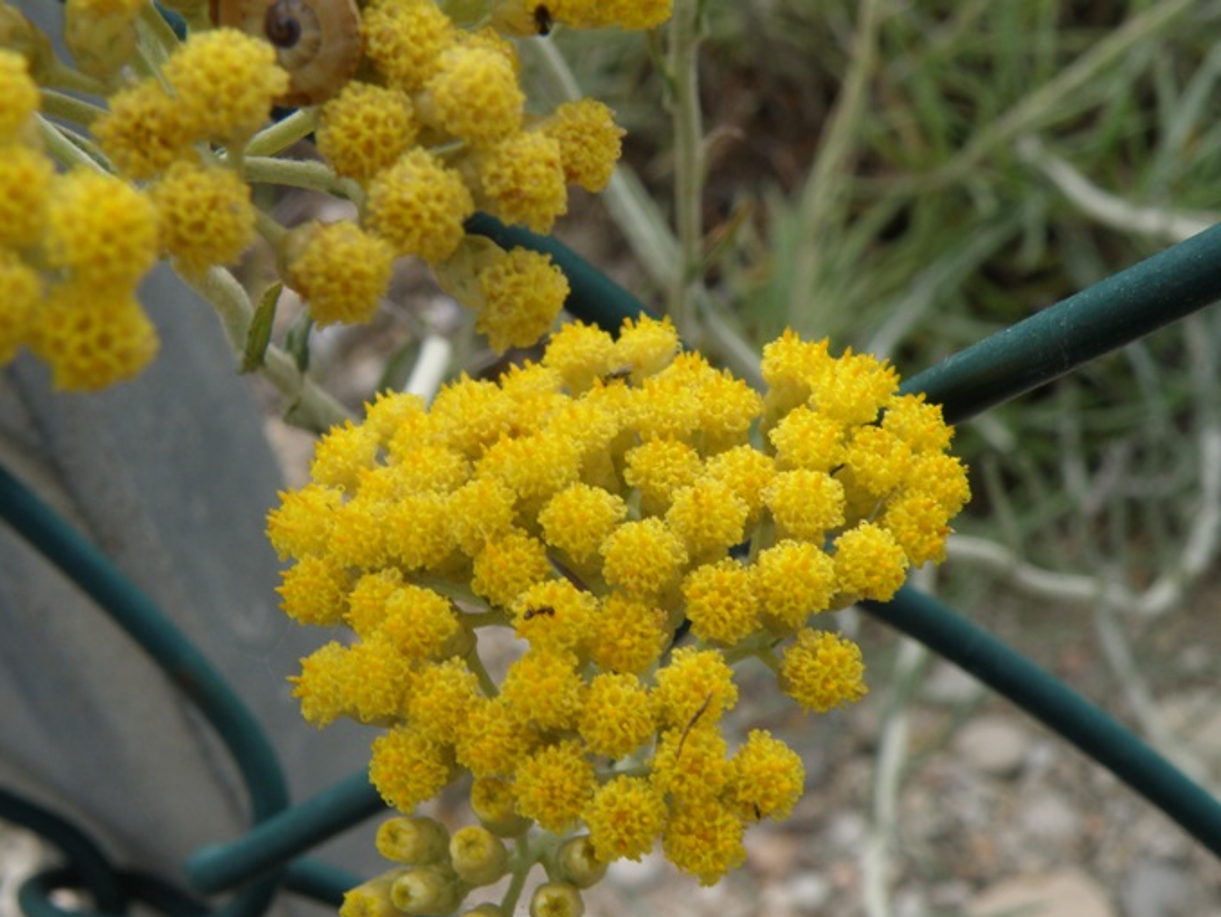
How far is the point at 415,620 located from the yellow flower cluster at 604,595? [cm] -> Around 1.2 cm, point to point.
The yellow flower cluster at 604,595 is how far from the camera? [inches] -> Approximately 5.8 in.
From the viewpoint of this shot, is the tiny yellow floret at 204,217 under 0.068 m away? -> No.
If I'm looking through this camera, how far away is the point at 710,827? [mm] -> Roughly 144 mm.
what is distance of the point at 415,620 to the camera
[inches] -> I'd say 5.7 in.
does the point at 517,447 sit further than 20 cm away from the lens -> No.
